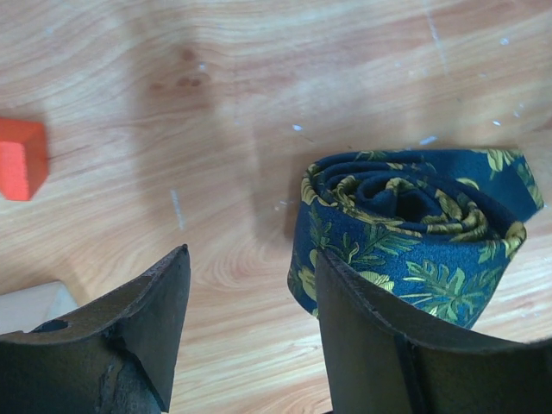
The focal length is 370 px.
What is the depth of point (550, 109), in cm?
19.3
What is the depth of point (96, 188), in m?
0.174
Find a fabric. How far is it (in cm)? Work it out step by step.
Position in the image: (417, 215)
Edges: (296, 224), (522, 241)
Span in the image = sqrt((522 - 296)**2 + (241 - 224)**2) = 227 px
Real span ~ 8.5 cm
Distance from the camera = focal length * real span / span in the image = 370 * 8.5 / 227 = 13.9 cm
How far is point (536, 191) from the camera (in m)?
0.208
